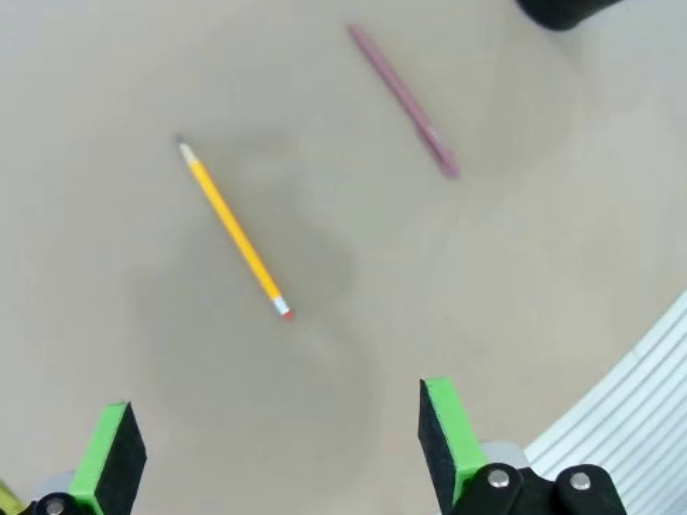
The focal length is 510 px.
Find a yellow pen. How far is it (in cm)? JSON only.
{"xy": [233, 229], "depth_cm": 37.4}
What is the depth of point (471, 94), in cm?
36.7
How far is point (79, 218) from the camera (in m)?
0.379
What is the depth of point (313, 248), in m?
0.383
